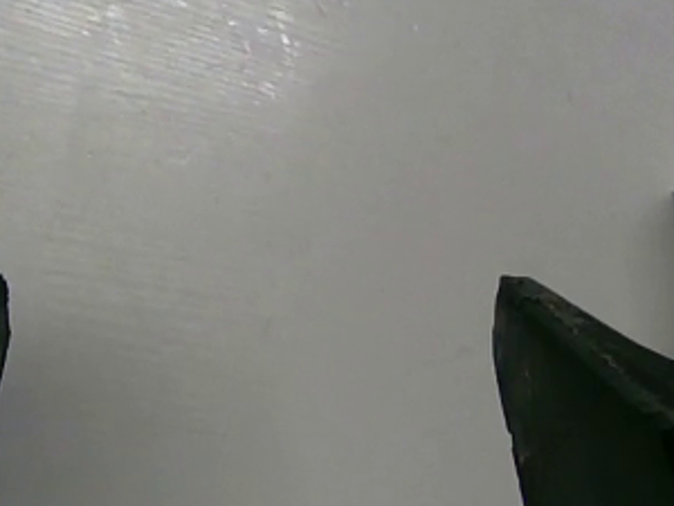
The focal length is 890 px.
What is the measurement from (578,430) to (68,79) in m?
0.289

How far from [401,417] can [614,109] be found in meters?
0.186

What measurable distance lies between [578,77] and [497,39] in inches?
1.93

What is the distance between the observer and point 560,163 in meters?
0.439

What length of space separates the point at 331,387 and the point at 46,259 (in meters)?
0.141

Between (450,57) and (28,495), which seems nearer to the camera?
(28,495)

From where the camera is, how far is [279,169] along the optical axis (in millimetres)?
386

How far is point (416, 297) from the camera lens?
0.419m

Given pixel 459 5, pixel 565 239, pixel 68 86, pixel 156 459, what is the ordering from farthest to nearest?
pixel 565 239, pixel 459 5, pixel 156 459, pixel 68 86

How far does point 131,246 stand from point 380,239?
0.374 feet

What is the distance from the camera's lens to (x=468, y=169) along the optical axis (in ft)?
1.380

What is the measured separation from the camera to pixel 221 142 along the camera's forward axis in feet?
1.229

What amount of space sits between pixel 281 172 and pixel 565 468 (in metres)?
0.283

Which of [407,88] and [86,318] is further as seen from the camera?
[407,88]

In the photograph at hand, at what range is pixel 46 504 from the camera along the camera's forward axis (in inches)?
14.42

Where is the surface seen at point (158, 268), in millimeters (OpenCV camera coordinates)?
(-76, 6, 371)

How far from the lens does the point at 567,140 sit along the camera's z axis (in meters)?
0.439

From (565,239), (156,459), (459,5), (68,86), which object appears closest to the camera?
(68,86)

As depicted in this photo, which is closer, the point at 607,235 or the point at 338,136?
the point at 338,136

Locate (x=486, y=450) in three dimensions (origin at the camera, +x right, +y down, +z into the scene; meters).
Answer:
(0.072, 0.096, 0.443)

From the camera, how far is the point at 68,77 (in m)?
0.348

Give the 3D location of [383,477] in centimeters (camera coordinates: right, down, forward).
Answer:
(2.1, 10.5, 42.4)

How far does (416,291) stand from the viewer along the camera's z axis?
41.8 cm
